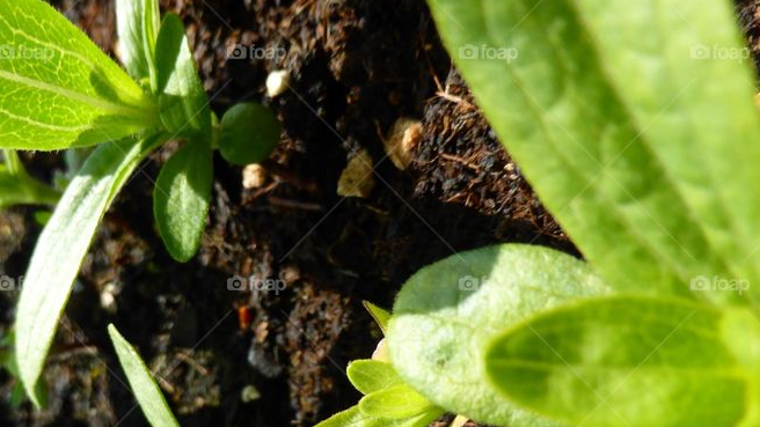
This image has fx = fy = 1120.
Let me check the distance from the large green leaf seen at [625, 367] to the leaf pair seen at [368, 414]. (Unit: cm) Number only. 4.3
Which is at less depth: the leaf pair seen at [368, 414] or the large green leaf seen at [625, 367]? large green leaf
